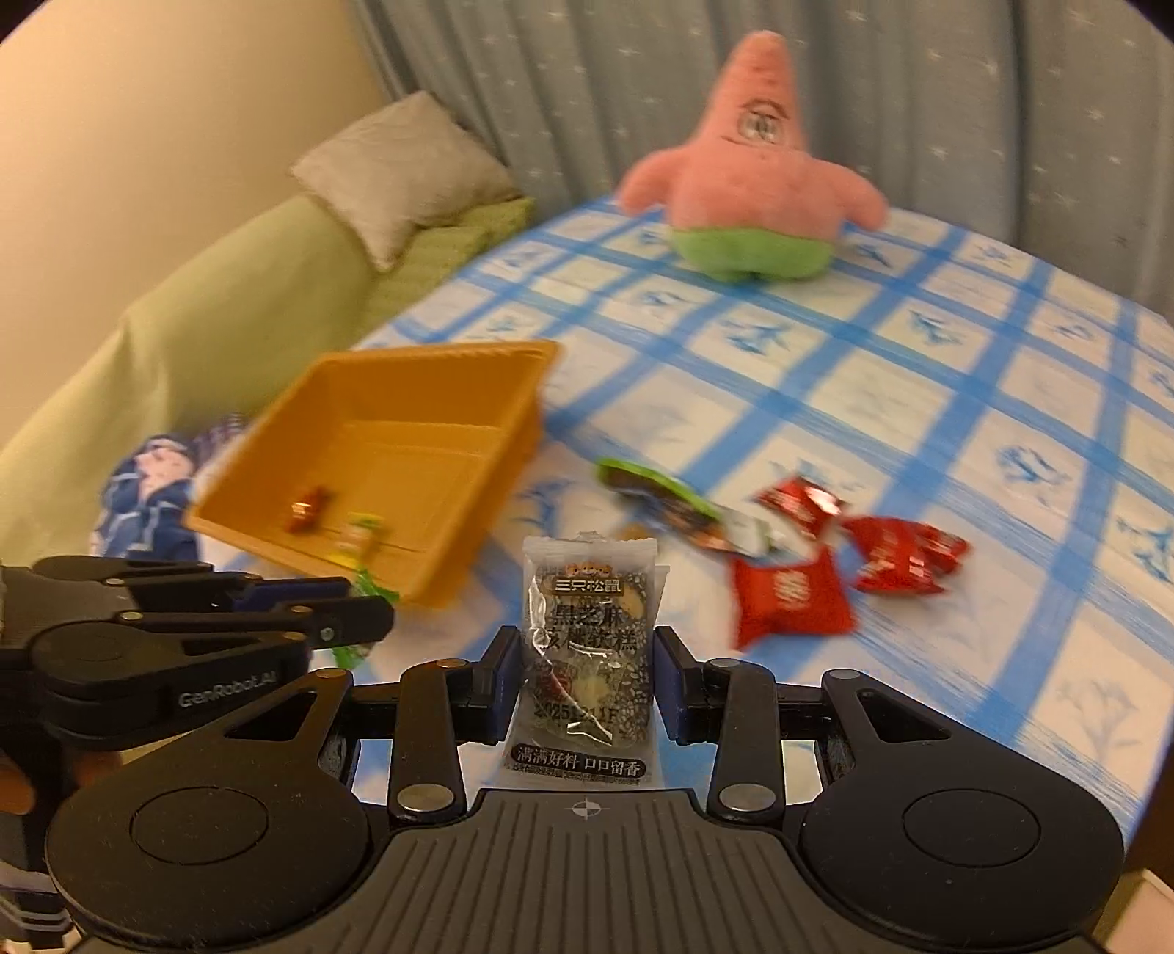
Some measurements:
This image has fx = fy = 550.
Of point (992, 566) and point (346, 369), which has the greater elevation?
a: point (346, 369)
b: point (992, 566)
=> a
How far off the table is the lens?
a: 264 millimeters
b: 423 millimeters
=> a
